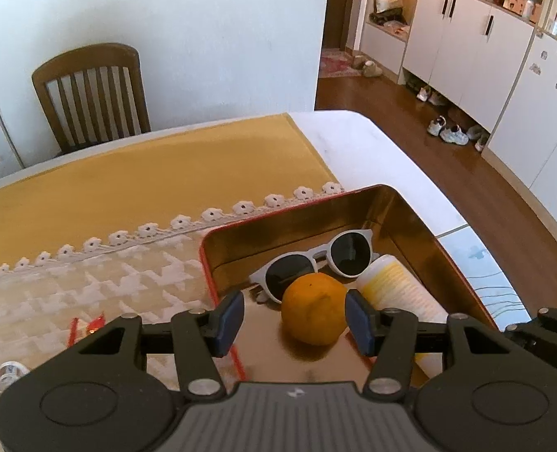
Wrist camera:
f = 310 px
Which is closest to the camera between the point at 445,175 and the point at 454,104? The point at 445,175.
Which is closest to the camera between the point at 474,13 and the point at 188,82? The point at 188,82.
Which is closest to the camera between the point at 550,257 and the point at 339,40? The point at 550,257.
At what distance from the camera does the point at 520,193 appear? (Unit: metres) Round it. 1.4 m.
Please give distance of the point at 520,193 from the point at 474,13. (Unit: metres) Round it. 1.2 m.
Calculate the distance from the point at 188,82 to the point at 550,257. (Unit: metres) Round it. 1.9 m.
